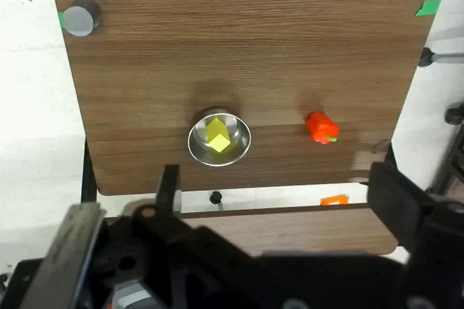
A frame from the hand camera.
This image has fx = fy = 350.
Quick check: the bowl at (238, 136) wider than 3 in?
Yes.

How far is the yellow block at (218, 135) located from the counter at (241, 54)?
15.4 cm.

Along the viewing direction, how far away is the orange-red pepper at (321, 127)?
64.7 cm.

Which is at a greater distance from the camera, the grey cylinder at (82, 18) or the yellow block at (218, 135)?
The yellow block.

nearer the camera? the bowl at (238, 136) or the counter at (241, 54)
The counter.

